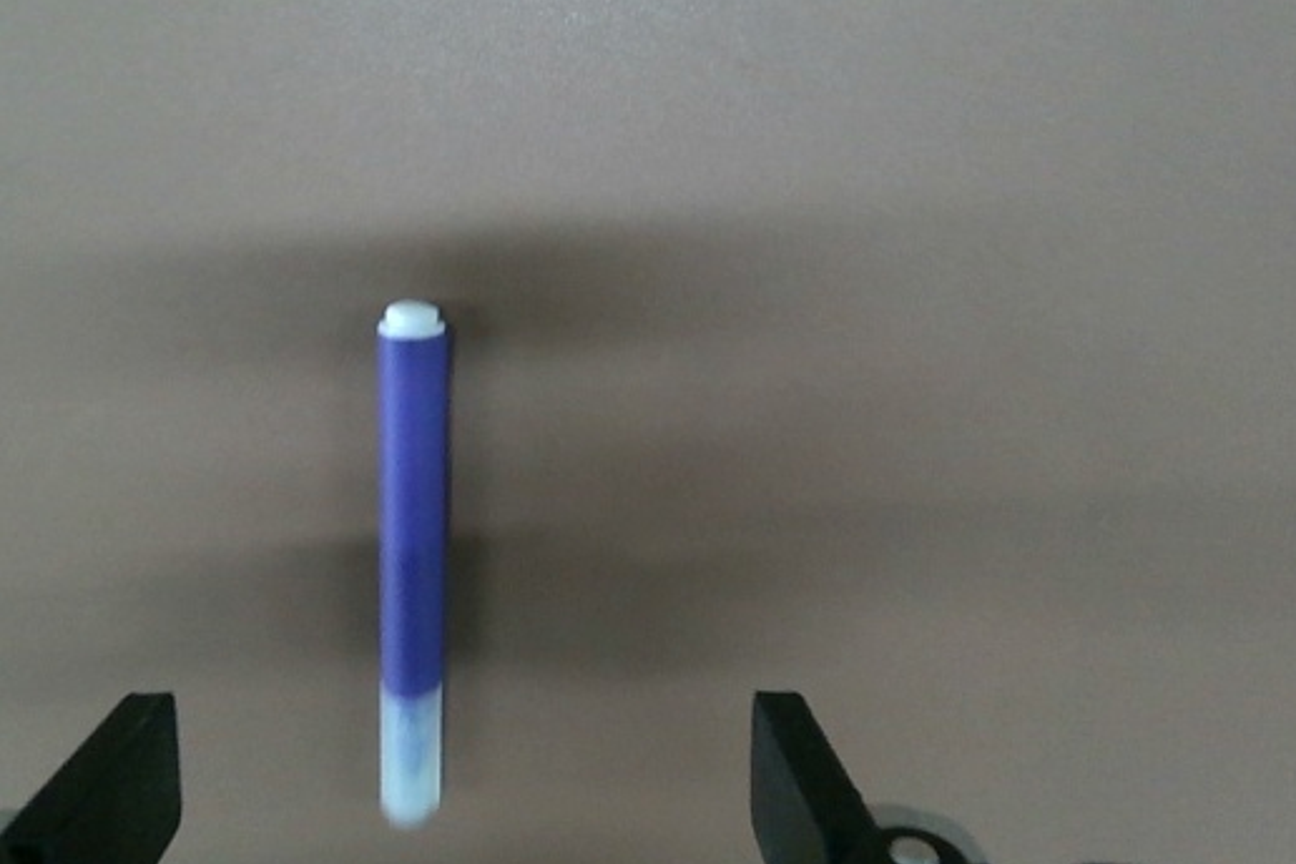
- Of the left or right border of the picture, which does the purple pen @ 413,566 sit nearer to? Answer in JSON.
- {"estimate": "left"}
- If the purple pen @ 413,566 were shoved to the left across the picture, would it head toward the edge or the middle? Answer in JSON.
- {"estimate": "the edge"}
